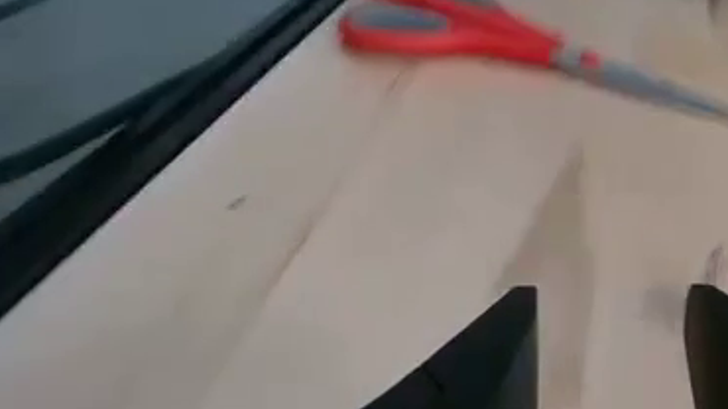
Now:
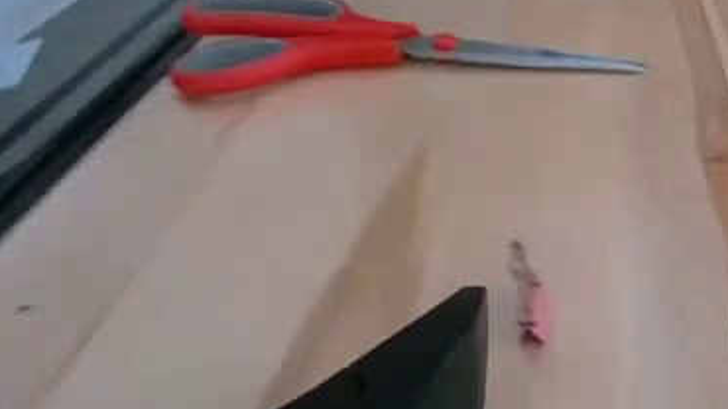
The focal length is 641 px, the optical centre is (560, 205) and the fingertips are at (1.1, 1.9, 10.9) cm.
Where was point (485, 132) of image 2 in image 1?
[630, 149]
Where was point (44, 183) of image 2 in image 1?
[234, 93]
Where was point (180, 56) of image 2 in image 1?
[336, 7]
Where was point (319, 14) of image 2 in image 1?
[477, 4]
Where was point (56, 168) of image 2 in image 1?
[241, 81]
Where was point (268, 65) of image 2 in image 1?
[434, 39]
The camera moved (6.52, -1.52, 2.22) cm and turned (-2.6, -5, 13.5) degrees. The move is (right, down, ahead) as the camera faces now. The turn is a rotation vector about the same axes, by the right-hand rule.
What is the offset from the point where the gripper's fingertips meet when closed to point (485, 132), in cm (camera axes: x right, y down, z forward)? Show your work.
Same point in image 1: (630, 149)
Lens distortion: small
With the camera's turn undone = (630, 149) rotated by (2.6, 5, -13.5) degrees = (669, 97)
Shift in x = 669 − 485 = 184 px
Pixels from centre = 669 − 560 = 109 px
Depth = (focal length × move right − pixels from centre × move ahead) ÷ shift = (641 × 6.52 − 109 × 2.22) ÷ 184 = (4179.32 − 241.98) ÷ 184 = 3937.34 ÷ 184 = 21.4 cm
Right of the camera = (x − centre x) × depth ÷ focal length = (485 − 560) × 21.4 ÷ 641 = -2.5 cm
Down from the camera = (y − centre y) × depth ÷ focal length = (132 − 205) × 21.4 ÷ 641 = -2.4 cm
Offset = (right, down, depth) − fingertips = (-2.5, -2.4, 21.4) − (1.1, 1.9, 10.9) = (-3.6, -4.3, 10.5) cm
Between the fingers? no
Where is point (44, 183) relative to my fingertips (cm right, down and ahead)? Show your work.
Same point in image 1: (234, 93)
Lens distortion: small
With the camera's turn undone = (234, 93) rotated by (2.6, 5, -13.5) degrees = (280, 139)
Shift in x = 280 − 44 = 236 px
Pixels from centre = 280 − 560 = -280 px
Depth = (focal length × move right − pixels from centre × move ahead) ÷ shift = (641 × 6.52 − (-280) × 2.22) ÷ 236 = (4179.32 − (-621.6)) ÷ 236 = 4800.92 ÷ 236 = 20.3 cm
Right of the camera ≈ -16.6 cm
Down from the camera ≈ -0.7 cm
Offset = (right, down, depth) − fingertips = (-16.6, -0.7, 20.3) − (1.1, 1.9, 10.9) = (-17.7, -2.6, 9.4) cm
Between the fingers? no
